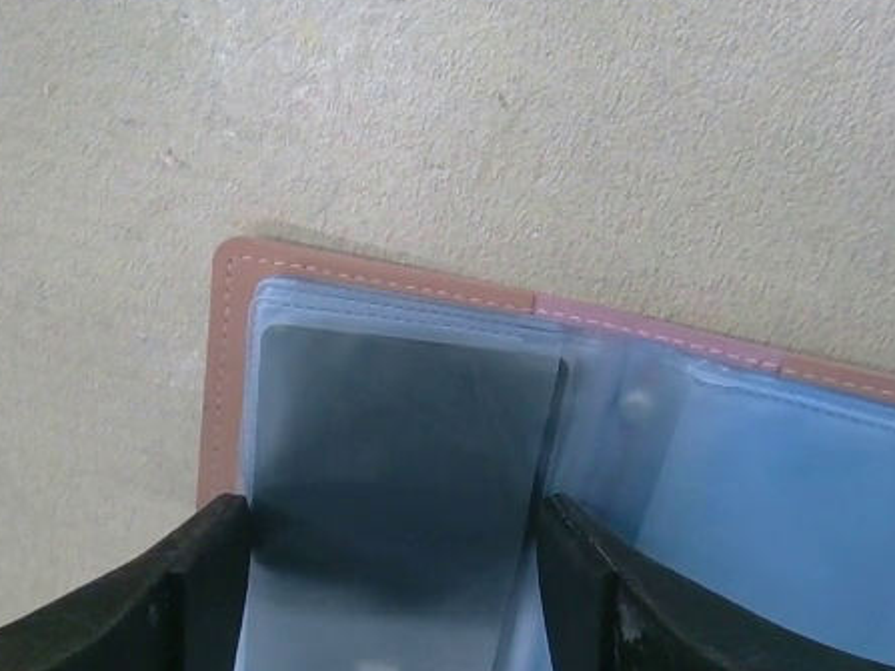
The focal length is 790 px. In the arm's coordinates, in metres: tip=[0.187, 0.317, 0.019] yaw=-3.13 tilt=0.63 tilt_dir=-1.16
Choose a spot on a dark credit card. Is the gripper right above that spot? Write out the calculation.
Dark credit card: pixel (407, 481)
Where the gripper would land: (394, 511)
Gap right in the picture ≈ 0.002 m
Gap up in the picture ≈ 0.006 m
Picture right, in the arm's axes = (cos(yaw), sin(yaw)) = (cos(-3.13), sin(-3.13)) = (-1.000, -0.012)
Picture up, in the arm's axes = (-sin(yaw), cos(yaw)) = (0.012, -1.000)
Move = gap right × picture right + gap up × picture up = 0.002 × (-1.000, -0.012) + 0.006 × (0.012, -1.000) = (-0.002, -0.006) m
Goal = tip + move = (0.187, 0.317) + (-0.002, -0.006) = (0.185, 0.311) m
Length of the move = √((-0.002)² + (-0.006)²) = 0.006 m
Lined up (within 0.02 m)? 0.006 < 0.02, so yes
